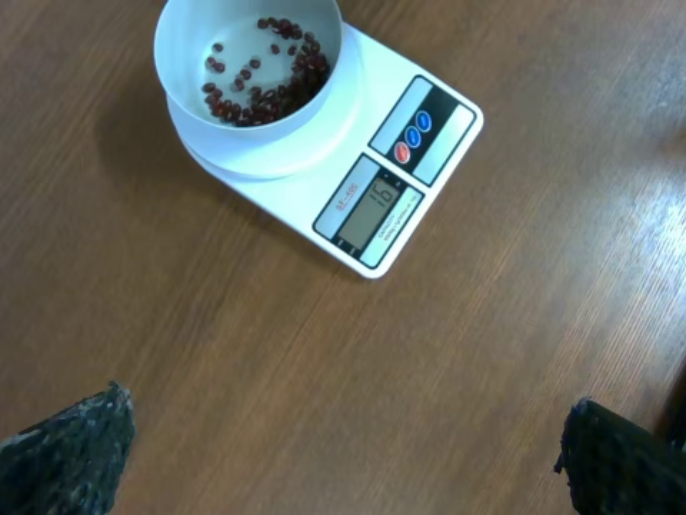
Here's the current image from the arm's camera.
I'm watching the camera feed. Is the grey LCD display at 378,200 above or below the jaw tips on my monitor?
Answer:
The grey LCD display at 378,200 appears above the jaw tips in the frame.
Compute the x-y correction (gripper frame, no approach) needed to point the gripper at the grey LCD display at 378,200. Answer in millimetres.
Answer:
Move 16 millimetres to the right and 38 millimetres down.
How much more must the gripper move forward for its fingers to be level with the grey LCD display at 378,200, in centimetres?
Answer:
24.9 centimetres.
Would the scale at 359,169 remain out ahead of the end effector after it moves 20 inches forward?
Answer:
no
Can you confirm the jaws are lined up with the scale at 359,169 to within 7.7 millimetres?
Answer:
no
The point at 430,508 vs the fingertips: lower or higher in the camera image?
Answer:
In the camera image, the point at 430,508 appears lower than the fingertips.
